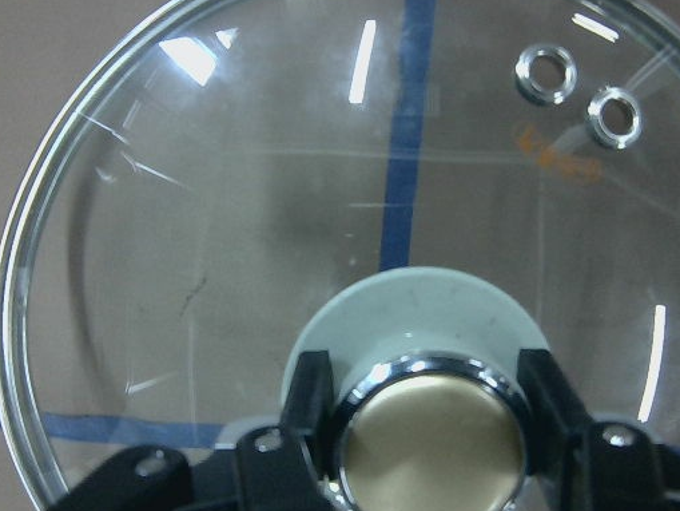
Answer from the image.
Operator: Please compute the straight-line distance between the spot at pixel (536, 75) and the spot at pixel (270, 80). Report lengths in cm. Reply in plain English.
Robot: It comes to 8.2cm.
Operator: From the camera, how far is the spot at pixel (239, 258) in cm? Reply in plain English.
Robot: It's about 20.8cm away.
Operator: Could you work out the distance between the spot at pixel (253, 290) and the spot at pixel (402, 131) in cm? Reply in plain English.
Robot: Close to 7.2cm.
